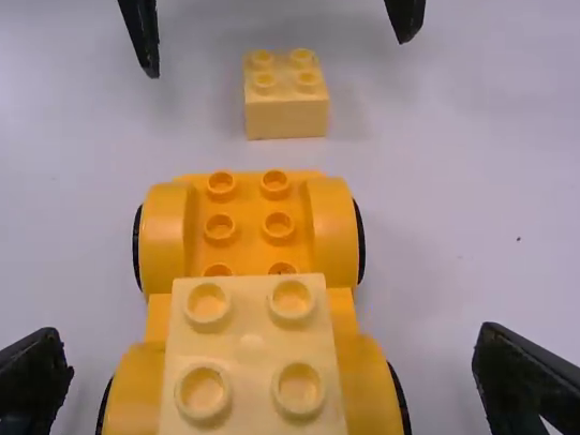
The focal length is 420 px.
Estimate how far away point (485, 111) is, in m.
0.185
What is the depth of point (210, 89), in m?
0.196
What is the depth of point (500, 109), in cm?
18.7
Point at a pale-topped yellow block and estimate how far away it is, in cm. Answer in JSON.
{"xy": [285, 91], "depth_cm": 16.2}
